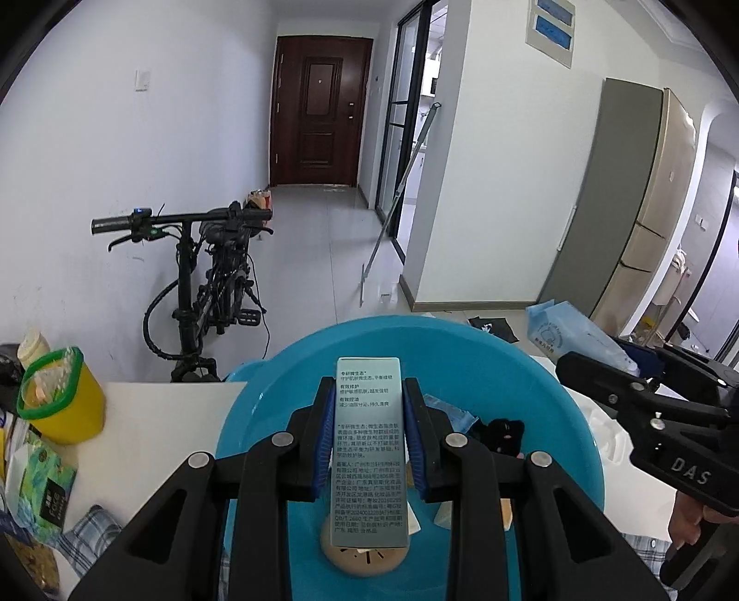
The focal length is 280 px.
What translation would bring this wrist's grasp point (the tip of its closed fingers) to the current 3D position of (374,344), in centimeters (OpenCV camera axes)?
(0.7, 0.1, 18.1)

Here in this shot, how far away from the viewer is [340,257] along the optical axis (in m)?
2.125

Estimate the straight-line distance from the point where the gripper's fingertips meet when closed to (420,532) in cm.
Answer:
20.6

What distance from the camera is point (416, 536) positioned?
21.0 cm

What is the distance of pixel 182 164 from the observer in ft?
3.359

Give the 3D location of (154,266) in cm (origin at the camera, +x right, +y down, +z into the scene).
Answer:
(-87.9, -18.5, 91.2)

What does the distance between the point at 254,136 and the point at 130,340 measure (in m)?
2.512

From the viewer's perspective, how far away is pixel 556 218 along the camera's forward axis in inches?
54.62

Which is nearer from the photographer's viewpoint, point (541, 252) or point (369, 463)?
point (369, 463)

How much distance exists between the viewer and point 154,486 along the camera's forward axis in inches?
7.85

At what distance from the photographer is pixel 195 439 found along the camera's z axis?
25.9cm

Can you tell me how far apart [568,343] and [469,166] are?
1316 mm

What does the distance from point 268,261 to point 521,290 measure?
181.4cm

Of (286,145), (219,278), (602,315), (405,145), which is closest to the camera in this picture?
(219,278)

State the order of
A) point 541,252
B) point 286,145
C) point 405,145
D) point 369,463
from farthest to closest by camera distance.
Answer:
1. point 286,145
2. point 405,145
3. point 541,252
4. point 369,463

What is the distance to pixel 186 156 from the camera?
105.1cm

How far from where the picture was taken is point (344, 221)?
2714 millimetres

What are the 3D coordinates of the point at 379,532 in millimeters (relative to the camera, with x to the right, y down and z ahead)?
(4, 79, 79)

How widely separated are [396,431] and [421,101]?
7.994ft

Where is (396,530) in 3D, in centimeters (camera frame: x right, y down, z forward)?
(1.0, 7.9, 8.0)

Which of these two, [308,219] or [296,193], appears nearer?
[308,219]

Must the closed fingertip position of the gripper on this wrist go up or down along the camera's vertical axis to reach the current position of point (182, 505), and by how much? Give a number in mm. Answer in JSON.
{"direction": "down", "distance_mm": 16}

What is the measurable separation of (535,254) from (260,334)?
1677mm

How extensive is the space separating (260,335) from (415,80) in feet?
6.740

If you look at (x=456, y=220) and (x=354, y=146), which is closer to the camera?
(x=456, y=220)

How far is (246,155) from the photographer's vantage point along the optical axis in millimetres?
2153

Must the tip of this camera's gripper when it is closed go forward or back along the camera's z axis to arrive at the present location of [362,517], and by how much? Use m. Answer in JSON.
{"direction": "back", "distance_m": 0.047}
